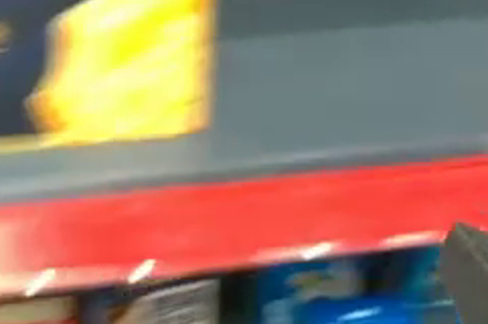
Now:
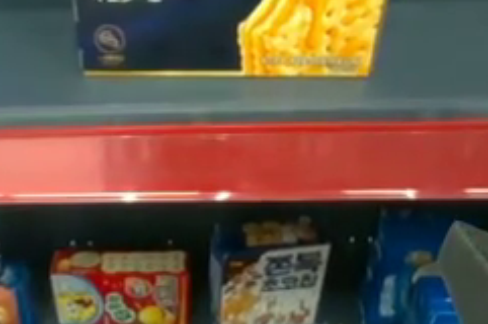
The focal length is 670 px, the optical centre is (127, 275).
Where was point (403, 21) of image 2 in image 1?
[236, 63]
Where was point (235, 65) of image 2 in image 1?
[49, 134]
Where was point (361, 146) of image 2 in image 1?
[194, 213]
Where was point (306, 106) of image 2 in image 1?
[131, 173]
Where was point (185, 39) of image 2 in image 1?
out of view
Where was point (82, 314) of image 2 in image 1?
out of view
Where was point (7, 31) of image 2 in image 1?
out of view
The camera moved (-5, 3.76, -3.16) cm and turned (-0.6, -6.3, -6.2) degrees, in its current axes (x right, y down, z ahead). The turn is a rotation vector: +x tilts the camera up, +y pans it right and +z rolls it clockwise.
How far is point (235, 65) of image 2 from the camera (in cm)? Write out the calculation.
Same point in image 1: (49, 134)
Lens distortion: small
Corrected for the turn = (49, 134) rotated by (0.6, 6.3, 6.2) degrees = (139, 124)
Shift in x = 139 − 235 = -96 px
Pixels from centre = 139 − 127 = 12 px
Depth = (focal length × move right − pixels from centre × move ahead) ÷ shift = (670 × (-5) − 12 × (-3.16)) ÷ (-96) = (-3350 − (-37.92)) ÷ (-96) = -3312.08 ÷ (-96) = 34.5 cm
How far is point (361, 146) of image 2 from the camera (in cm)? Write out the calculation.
Same point in image 1: (194, 213)
Lens distortion: small
Corrected for the turn = (194, 213) rotated by (0.6, 6.3, 6.2) degrees = (276, 217)
Shift in x = 276 − 361 = -85 px
Pixels from centre = 276 − 127 = 149 px
Depth = (focal length × move right − pixels from centre × move ahead) ÷ shift = (670 × (-5) − 149 × (-3.16)) ÷ (-85) = (-3350 − (-470.84)) ÷ (-85) = -2879.16 ÷ (-85) = 33.9 cm
